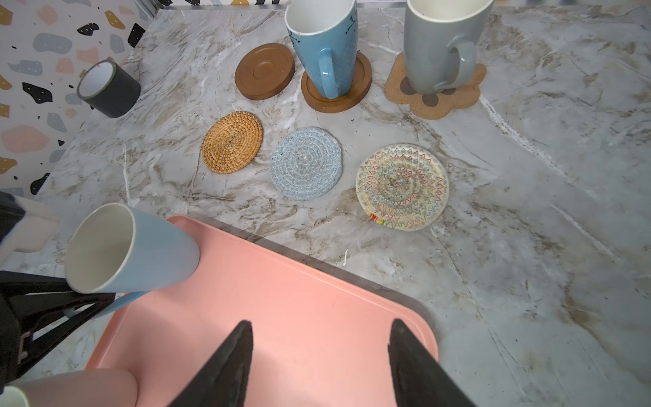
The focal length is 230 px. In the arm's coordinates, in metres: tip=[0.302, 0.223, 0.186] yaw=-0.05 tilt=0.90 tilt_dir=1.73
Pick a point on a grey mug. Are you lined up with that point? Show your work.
Grey mug: at (444, 24)
Going straight down, the gripper lands at: (358, 315)
Offset right in the image ≈ 0.106 m
Offset up in the image ≈ 0.233 m
Image right, in the arm's axes = (cos(yaw), sin(yaw)) = (cos(-0.05), sin(-0.05)) = (0.999, -0.050)
Image up, in the arm's axes = (-sin(yaw), cos(yaw)) = (0.050, 0.999)
Move = offset right × image right + offset up × image up = 0.106 × (0.999, -0.050) + 0.233 × (0.050, 0.999) = (0.118, 0.227) m
Goal = tip + move = (0.302, 0.223) + (0.118, 0.227) = (0.420, 0.450) m
Length of the move = √(0.118² + 0.227²) = 0.256 m
Lined up (within 0.02 m)? 0.256 ≥ 0.02, so no
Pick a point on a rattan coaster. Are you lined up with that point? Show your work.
Rattan coaster: at (234, 137)
Going straight down, the gripper lands at: (358, 315)
Offset right in the image ≈ -0.180 m
Offset up in the image ≈ 0.241 m
Image right, in the arm's axes = (cos(yaw), sin(yaw)) = (cos(-0.05), sin(-0.05)) = (0.999, -0.050)
Image up, in the arm's axes = (-sin(yaw), cos(yaw)) = (0.050, 0.999)
Move = offset right × image right + offset up × image up = -0.180 × (0.999, -0.050) + 0.241 × (0.050, 0.999) = (-0.168, 0.250) m
Goal = tip + move = (0.302, 0.223) + (-0.168, 0.250) = (0.134, 0.473) m
Length of the move = √((-0.168)² + 0.250²) = 0.301 m
Lined up (within 0.02 m)? 0.301 ≥ 0.02, so no
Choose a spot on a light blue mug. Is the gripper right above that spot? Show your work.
Light blue mug: at (130, 253)
Going straight down, the gripper lands at: (358, 315)
Offset right in the image ≈ -0.199 m
Offset up in the image ≈ 0.052 m
Image right, in the arm's axes = (cos(yaw), sin(yaw)) = (cos(-0.05), sin(-0.05)) = (0.999, -0.050)
Image up, in the arm's axes = (-sin(yaw), cos(yaw)) = (0.050, 0.999)
Move = offset right × image right + offset up × image up = -0.199 × (0.999, -0.050) + 0.052 × (0.050, 0.999) = (-0.196, 0.062) m
Goal = tip + move = (0.302, 0.223) + (-0.196, 0.062) = (0.106, 0.285) m
Length of the move = √((-0.196)² + 0.062²) = 0.206 m
Lined up (within 0.02 m)? 0.206 ≥ 0.02, so no
